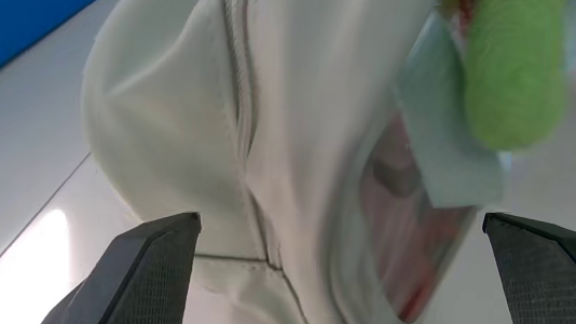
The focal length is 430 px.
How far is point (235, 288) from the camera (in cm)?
15.9
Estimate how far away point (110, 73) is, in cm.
12.2
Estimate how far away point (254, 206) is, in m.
0.12
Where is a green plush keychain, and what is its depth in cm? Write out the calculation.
Pixel: (513, 63)
Edge pixels: (468, 36), (563, 45)
Size in pixels = sqrt((563 - 468)^2 + (45 - 36)^2) = 95 px
True size: about 2.1 cm
Distance = focal length * true size / size in pixels = 430 * 2.1 / 95 = 9.5 cm
